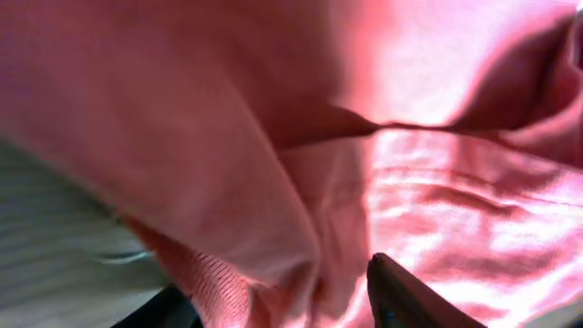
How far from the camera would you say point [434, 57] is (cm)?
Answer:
Approximately 8 cm
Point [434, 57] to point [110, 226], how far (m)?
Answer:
Approximately 0.10 m
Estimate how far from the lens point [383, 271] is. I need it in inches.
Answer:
Approximately 3 in
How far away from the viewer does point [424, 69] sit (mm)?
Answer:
Approximately 78 mm
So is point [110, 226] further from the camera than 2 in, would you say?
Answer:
Yes
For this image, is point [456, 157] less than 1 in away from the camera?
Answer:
No
